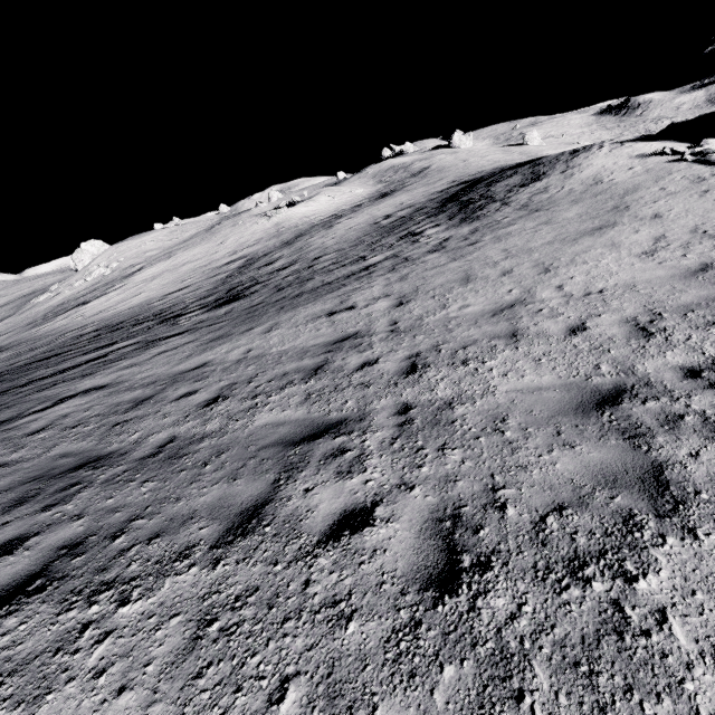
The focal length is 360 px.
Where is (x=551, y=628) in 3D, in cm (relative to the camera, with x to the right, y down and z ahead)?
(133, 186, 246)

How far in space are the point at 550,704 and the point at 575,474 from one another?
2.16 metres

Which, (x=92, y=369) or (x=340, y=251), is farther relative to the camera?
(x=340, y=251)

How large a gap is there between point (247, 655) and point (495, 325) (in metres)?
7.03

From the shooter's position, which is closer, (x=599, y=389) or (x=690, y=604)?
(x=690, y=604)

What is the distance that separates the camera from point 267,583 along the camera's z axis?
312 centimetres

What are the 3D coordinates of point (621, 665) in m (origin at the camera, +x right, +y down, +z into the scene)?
(1.63, 1.90, 2.21)

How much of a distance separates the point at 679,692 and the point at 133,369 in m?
12.6

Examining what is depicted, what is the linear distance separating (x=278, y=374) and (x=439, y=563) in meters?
5.62

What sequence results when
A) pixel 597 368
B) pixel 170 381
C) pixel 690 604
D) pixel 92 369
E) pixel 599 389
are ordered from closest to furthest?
pixel 690 604 → pixel 599 389 → pixel 597 368 → pixel 170 381 → pixel 92 369

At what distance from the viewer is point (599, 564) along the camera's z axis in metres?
2.81

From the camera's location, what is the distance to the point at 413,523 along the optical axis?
3518mm

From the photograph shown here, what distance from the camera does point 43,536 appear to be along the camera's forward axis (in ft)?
13.9

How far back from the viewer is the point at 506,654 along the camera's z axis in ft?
7.77

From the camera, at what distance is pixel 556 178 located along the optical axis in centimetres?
1888

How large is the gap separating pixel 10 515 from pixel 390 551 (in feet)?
17.3

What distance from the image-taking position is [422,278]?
473 inches

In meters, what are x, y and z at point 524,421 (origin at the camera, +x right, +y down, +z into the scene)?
(2.23, 0.86, 4.77)

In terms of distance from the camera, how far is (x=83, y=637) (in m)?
2.89

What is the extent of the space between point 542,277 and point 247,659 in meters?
10.0

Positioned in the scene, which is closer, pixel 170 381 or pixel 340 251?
pixel 170 381

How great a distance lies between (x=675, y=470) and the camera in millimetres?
3557

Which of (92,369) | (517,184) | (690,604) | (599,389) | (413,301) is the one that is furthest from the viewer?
(517,184)
